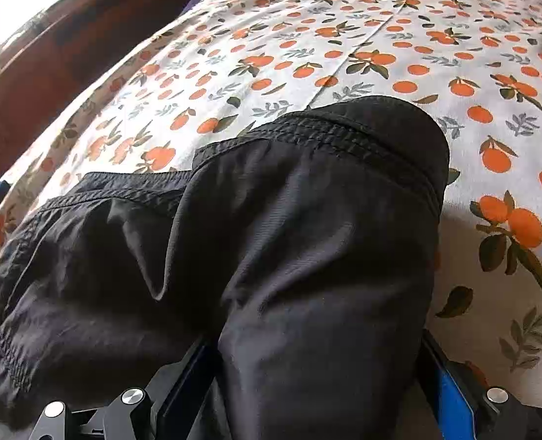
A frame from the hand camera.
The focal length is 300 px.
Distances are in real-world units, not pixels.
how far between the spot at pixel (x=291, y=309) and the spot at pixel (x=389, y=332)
about 2.9 centimetres
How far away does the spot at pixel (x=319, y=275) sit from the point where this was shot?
about 8.5 centimetres
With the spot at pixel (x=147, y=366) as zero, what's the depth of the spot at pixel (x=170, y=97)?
about 21.5 centimetres
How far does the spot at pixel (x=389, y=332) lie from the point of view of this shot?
about 7.7 centimetres
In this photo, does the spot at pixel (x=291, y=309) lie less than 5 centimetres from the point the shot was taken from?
no
